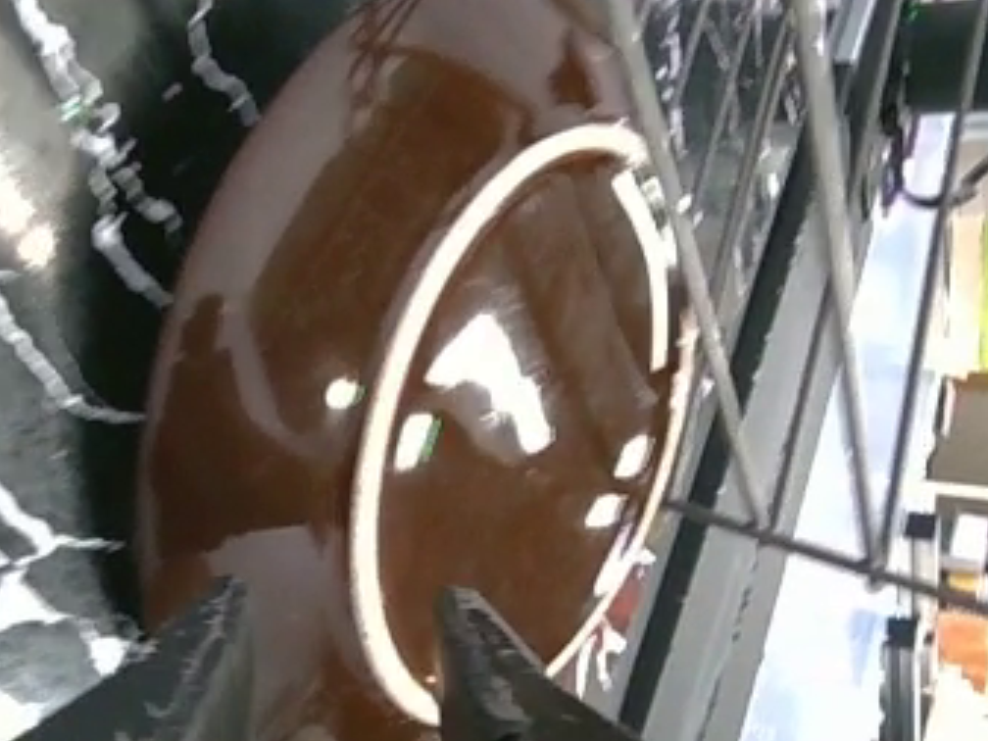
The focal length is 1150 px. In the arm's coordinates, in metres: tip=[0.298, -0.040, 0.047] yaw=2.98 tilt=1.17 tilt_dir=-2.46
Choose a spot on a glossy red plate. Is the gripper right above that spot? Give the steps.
Glossy red plate: at (421, 369)
Going straight down, the gripper lands at: (160, 583)
Error right in the image ≈ 0.018 m
Error up in the image ≈ 0.031 m
Image right, in the arm's axes = (cos(yaw), sin(yaw)) = (cos(2.98), sin(2.98)) = (-0.987, 0.161)
Image up, in the arm's axes = (-sin(yaw), cos(yaw)) = (-0.161, -0.987)
Move = error right * image right + error up * image up = 0.018 * (-0.987, 0.161) + 0.031 * (-0.161, -0.987) = (-0.023, -0.028) m
Target = tip + move = (0.298, -0.040) + (-0.023, -0.028) = (0.275, -0.068) m
Length of the move = sqrt((-0.023)^2 + (-0.028)^2) = 0.036 m
Lined up (within 0.02 m)? 0.036 >= 0.02, so no
